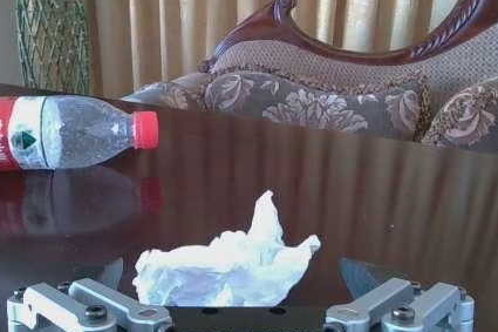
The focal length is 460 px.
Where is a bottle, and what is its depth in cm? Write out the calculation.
Location: (29, 131)
Opposite edges: (24, 96), (26, 169)
Apparent size = √((26 − 24)² + (169 − 96)²) = 73 px
Physical size ≈ 5.9 cm
Distance = focal length × physical size / apparent size = 460 × 5.9 / 73 = 37.2 cm
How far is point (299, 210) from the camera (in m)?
0.316
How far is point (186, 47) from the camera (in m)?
2.458
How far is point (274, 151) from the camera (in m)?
0.416
